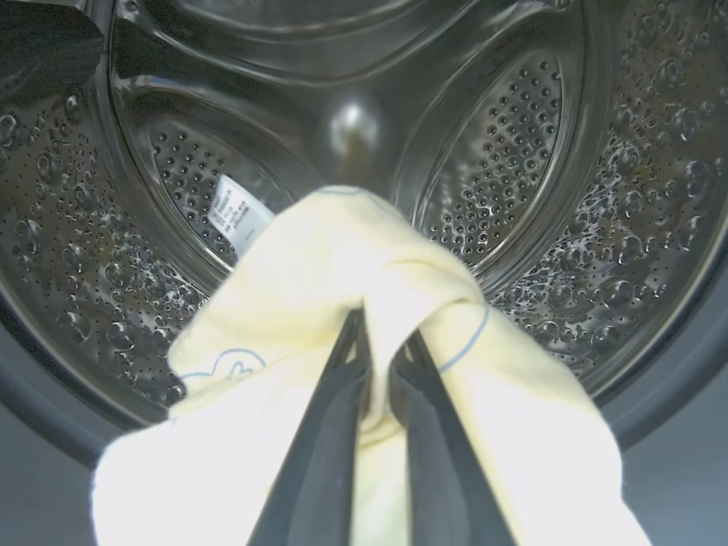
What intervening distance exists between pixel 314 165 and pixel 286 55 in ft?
0.34

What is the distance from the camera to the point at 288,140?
15.60 inches

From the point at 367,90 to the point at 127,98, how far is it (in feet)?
0.73

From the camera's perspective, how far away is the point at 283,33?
0.34 meters

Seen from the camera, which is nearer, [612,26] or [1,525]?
[1,525]

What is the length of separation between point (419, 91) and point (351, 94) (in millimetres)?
68

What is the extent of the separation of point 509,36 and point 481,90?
5.0 centimetres

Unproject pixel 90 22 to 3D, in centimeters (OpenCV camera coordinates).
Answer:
(-22.0, -20.2, 30.3)

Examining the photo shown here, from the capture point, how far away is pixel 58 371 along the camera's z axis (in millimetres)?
184

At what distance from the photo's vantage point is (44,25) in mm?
257

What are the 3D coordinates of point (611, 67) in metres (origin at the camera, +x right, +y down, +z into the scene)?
(0.212, -0.176, 0.308)

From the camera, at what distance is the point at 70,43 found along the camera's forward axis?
281 mm

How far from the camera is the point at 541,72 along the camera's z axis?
35.1cm

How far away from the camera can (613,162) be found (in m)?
0.32

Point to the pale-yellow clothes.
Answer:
(318, 288)

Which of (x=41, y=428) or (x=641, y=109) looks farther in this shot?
(x=641, y=109)

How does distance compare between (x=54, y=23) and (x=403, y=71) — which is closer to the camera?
(x=54, y=23)

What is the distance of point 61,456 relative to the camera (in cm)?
16.7
